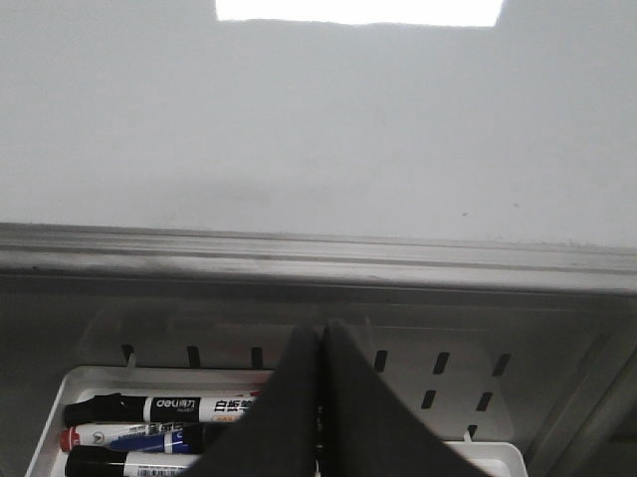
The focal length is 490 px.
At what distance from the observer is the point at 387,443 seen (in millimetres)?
68

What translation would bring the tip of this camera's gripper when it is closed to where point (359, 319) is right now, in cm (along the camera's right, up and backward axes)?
(2.1, -2.0, -15.9)

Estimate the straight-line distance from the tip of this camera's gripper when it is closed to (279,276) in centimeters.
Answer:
8.1

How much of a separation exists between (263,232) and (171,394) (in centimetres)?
16.0

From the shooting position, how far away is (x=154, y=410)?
0.961 feet

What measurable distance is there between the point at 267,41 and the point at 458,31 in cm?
8.3

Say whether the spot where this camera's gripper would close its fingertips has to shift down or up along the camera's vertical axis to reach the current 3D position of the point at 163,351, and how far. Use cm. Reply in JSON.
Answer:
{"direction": "down", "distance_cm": 4.7}

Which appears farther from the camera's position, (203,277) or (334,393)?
(203,277)

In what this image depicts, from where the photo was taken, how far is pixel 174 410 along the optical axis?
0.961ft

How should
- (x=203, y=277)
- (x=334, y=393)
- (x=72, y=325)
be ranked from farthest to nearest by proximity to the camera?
1. (x=72, y=325)
2. (x=203, y=277)
3. (x=334, y=393)

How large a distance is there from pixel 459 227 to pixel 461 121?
0.05 meters

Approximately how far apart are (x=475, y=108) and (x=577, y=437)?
0.27 m

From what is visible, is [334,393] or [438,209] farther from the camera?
[438,209]

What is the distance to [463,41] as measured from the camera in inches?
8.36

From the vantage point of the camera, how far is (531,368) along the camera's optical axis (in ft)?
1.00

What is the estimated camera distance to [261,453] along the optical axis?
0.07 m

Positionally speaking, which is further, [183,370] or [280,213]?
[183,370]

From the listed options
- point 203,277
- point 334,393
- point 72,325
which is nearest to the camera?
point 334,393

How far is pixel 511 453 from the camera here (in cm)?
36.6

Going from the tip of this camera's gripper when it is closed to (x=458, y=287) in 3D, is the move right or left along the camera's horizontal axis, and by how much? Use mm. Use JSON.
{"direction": "right", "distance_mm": 54}

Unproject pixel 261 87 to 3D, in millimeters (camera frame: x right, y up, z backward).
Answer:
(-26, 60, -208)

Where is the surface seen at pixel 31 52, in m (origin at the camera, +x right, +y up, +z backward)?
(-0.122, 0.074, -0.206)

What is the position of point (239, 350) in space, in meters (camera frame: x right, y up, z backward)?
(-0.053, -0.079, -0.313)

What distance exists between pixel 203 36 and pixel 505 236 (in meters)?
0.15

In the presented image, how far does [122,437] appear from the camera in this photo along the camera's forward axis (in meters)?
0.29

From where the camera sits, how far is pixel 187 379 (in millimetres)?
309

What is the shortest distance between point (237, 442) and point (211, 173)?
5.85 inches
